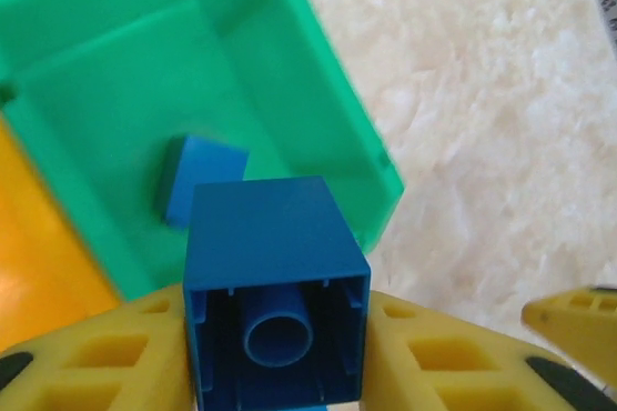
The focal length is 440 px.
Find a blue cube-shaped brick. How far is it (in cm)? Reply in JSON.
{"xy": [277, 274], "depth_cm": 7.4}
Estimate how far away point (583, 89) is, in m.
0.383
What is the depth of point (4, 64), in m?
0.132
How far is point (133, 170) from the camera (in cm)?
21.9
